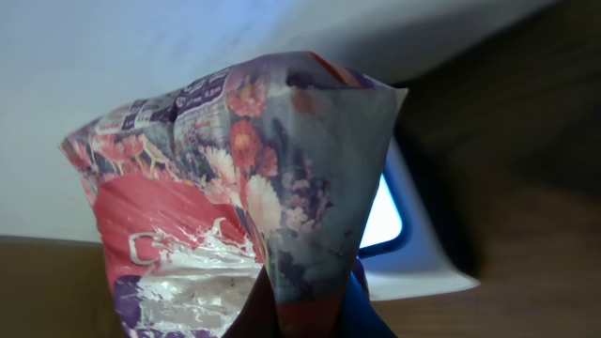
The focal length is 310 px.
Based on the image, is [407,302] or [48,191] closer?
[407,302]

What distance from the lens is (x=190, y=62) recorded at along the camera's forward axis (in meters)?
0.236

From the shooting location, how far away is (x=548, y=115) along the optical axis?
18.4 centimetres

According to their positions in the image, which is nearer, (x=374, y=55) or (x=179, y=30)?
(x=179, y=30)

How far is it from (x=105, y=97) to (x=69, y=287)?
67.1 cm

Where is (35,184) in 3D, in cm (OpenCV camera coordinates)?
(-37.3, 2.4, 42.8)

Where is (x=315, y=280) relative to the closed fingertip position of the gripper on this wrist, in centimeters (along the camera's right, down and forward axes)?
(0.4, -1.2, -3.3)

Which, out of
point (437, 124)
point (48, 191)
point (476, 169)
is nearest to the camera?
point (476, 169)

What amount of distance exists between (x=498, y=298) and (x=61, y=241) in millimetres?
875

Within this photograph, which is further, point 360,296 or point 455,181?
point 455,181

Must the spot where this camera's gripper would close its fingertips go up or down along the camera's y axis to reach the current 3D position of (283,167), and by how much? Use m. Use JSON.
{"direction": "up", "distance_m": 0.035}

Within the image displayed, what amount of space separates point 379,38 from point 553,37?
4.25 inches

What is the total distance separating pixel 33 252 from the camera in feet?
2.223

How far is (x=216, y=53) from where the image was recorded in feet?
0.750

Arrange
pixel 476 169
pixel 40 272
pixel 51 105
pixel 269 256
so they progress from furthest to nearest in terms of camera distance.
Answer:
pixel 40 272, pixel 51 105, pixel 476 169, pixel 269 256

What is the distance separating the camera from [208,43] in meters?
0.220

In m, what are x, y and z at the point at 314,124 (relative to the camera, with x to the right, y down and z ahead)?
(0.003, -0.009, 0.060)

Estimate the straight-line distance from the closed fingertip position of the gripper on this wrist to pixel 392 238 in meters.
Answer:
0.092

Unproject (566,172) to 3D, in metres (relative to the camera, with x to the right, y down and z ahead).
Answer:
(0.152, 0.003, 0.171)

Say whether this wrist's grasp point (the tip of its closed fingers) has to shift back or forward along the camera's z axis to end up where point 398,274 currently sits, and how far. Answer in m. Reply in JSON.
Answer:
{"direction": "forward", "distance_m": 0.080}

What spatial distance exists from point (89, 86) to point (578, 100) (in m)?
0.351

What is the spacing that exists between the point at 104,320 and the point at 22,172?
0.525m

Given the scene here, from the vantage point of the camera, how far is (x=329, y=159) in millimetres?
61

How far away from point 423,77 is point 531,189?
122mm

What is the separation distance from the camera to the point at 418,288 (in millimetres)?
191

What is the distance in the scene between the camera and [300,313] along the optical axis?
62 millimetres

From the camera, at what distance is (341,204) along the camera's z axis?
0.062 m
